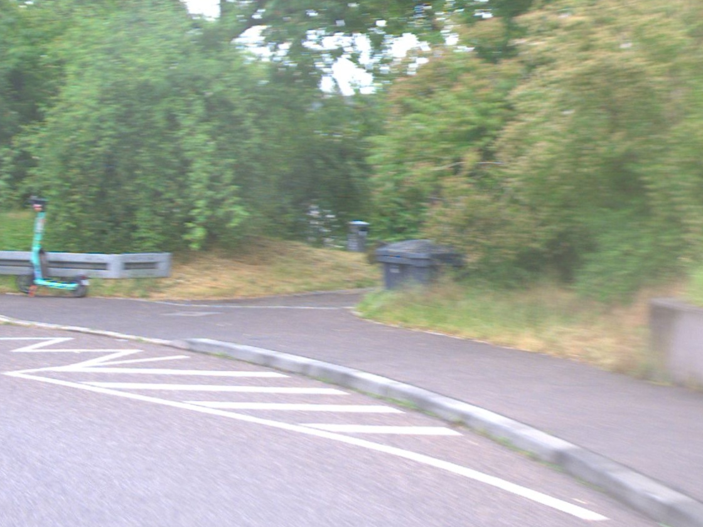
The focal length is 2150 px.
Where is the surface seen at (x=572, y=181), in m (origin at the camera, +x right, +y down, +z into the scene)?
(1.89, -0.69, 18.39)

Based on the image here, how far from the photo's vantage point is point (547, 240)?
19988mm

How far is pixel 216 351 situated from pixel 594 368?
4.39 metres

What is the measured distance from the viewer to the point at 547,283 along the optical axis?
70.3 ft

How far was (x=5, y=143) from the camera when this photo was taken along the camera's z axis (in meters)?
31.7

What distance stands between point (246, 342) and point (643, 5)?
484cm

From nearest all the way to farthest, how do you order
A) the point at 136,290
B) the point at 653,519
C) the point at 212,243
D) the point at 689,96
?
the point at 653,519 → the point at 689,96 → the point at 136,290 → the point at 212,243

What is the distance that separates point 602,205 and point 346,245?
17.2 m

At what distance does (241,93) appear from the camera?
28.1 metres

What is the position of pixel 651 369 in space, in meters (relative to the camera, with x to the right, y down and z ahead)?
(2.25, 0.79, 16.11)

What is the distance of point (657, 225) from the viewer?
18616 millimetres

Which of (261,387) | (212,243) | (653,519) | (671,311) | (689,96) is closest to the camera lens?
(653,519)

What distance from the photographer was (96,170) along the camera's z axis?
1104 inches

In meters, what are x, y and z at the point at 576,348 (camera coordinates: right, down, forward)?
(1.87, 0.70, 17.81)

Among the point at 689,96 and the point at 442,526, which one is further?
the point at 689,96

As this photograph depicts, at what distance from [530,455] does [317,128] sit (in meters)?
23.8

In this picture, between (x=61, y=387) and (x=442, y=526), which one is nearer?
(x=442, y=526)

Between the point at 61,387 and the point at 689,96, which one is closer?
the point at 61,387

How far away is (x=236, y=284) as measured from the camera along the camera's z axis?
27.6 meters

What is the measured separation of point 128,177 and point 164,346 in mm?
7677

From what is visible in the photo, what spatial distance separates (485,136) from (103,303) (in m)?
6.44

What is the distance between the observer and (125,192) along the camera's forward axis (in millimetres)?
28429

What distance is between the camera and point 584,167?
18.4m
